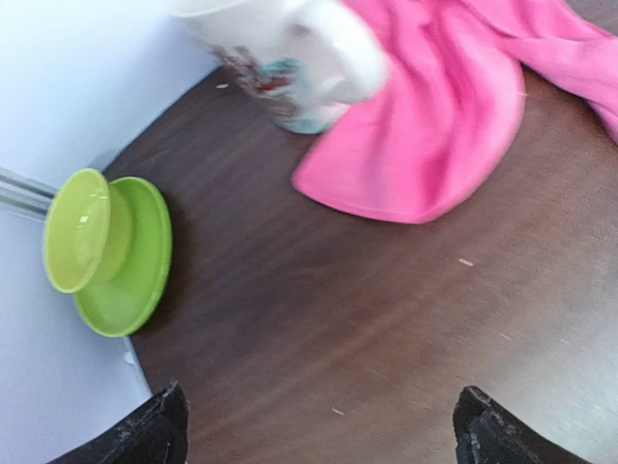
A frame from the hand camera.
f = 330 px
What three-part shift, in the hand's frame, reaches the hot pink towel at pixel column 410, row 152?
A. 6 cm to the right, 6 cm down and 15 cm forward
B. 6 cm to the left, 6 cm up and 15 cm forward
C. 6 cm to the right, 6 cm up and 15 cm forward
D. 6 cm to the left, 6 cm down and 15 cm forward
C
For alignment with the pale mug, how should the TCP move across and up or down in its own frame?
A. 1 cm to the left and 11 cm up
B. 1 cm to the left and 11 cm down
A
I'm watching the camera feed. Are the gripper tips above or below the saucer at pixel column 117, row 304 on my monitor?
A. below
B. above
A
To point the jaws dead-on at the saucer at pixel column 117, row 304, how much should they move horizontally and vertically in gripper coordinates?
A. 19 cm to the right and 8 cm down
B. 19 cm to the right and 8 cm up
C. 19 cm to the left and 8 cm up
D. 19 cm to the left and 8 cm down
D
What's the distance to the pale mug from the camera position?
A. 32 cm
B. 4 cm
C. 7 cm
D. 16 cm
D
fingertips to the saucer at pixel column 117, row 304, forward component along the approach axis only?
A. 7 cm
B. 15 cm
B
